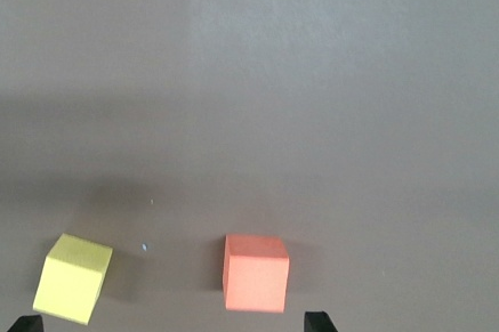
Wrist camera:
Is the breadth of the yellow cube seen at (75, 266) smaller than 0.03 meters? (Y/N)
N
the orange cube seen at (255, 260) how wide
approx. 0.065 meters
